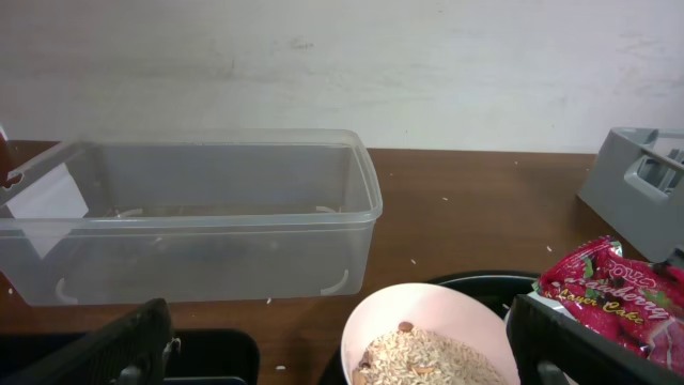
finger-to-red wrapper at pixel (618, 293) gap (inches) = 6.9
